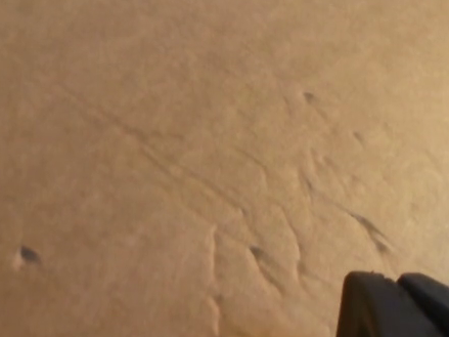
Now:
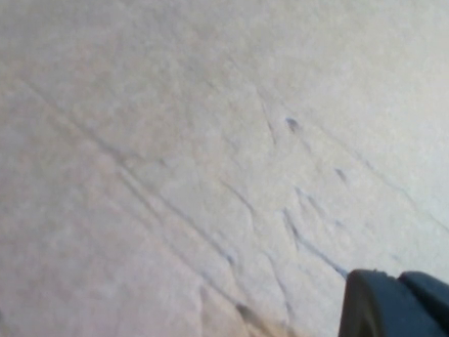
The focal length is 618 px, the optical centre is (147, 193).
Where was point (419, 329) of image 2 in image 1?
on the gripper
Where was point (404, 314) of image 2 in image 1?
on the gripper
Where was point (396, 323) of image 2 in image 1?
on the gripper
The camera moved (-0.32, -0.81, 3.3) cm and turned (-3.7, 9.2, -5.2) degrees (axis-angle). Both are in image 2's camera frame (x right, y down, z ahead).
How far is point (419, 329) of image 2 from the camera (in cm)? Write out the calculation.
Same point in image 1: it moves with the camera, so can't triangulate
Depth by eye: about 9.2 cm
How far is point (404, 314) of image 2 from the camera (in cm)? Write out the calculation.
Same point in image 1: it moves with the camera, so can't triangulate
Depth by eye: about 9.9 cm
